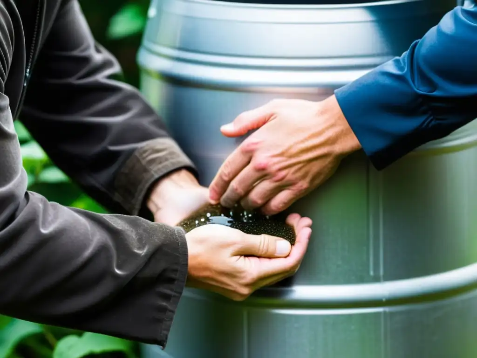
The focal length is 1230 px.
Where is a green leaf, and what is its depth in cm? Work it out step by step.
Position in the image: (126, 22)
Edges: (107, 37), (143, 9)
Span in the image = sqrt((143 - 107)^2 + (37 - 9)^2) = 46 px
Real span ≈ 6.5 cm
Depth = focal length * real span / span in the image = 1230 * 6.5 / 46 = 173.8 cm
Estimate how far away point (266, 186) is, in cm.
117.1
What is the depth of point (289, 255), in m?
1.160
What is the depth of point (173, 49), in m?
1.248
